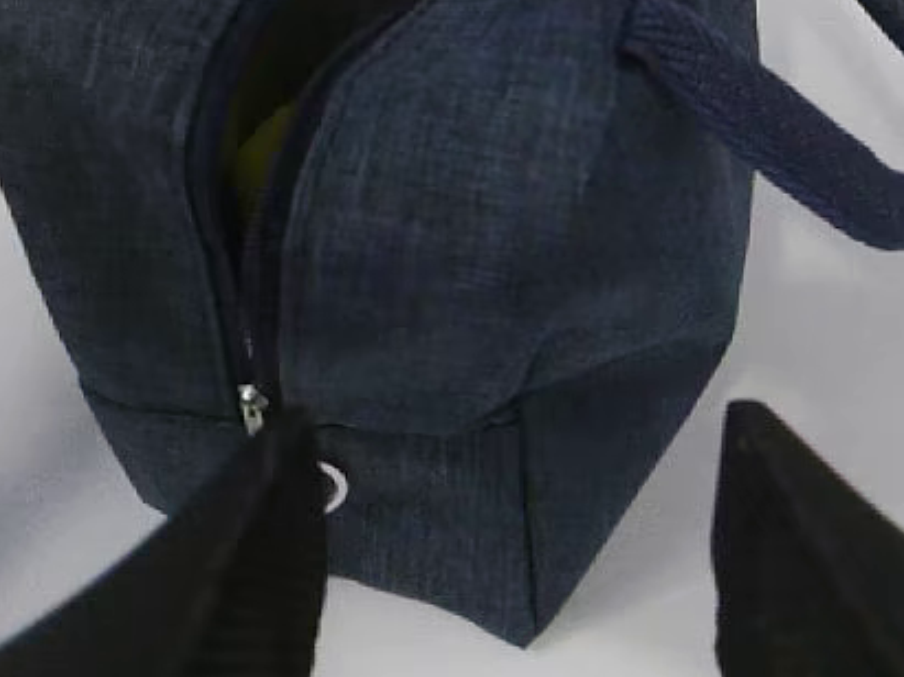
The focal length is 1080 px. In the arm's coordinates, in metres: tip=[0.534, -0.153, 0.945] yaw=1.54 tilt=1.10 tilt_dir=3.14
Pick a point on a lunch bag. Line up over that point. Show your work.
Lunch bag: at (379, 111)
Spot straight below the gripper: below the image
Error right in the image ~ -0.021 m
Error up in the image ~ 0.074 m
Image right, in the arm's axes = (cos(yaw), sin(yaw)) = (cos(1.54), sin(1.54)) = (0.031, 1.000)
Image up, in the arm's axes = (-sin(yaw), cos(yaw)) = (-1.000, 0.031)
Move = error right * image right + error up * image up = -0.021 * (0.031, 1.000) + 0.074 * (-1.000, 0.031) = (-0.075, -0.019) m
Target = tip + move = (0.534, -0.153) + (-0.075, -0.019) = (0.459, -0.172) m
Length of the move = sqrt((-0.075)**2 + (-0.019)**2) = 0.077 m
Already lined up (within 0.02 m)? 0.077 >= 0.02, so no
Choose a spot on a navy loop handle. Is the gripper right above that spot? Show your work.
Navy loop handle: at (883, 205)
Spot straight below the gripper: below the image
Error right in the image ~ 0.066 m
Error up in the image ~ 0.070 m
Image right, in the arm's axes = (cos(yaw), sin(yaw)) = (cos(1.54), sin(1.54)) = (0.031, 1.000)
Image up, in the arm's axes = (-sin(yaw), cos(yaw)) = (-1.000, 0.031)
Move = error right * image right + error up * image up = 0.066 * (0.031, 1.000) + 0.070 * (-1.000, 0.031) = (-0.068, 0.068) m
Target = tip + move = (0.534, -0.153) + (-0.068, 0.068) = (0.466, -0.085) m
Length of the move = sqrt((-0.068)**2 + 0.068**2) = 0.096 m
Lined up (within 0.02 m)? 0.096 >= 0.02, so no
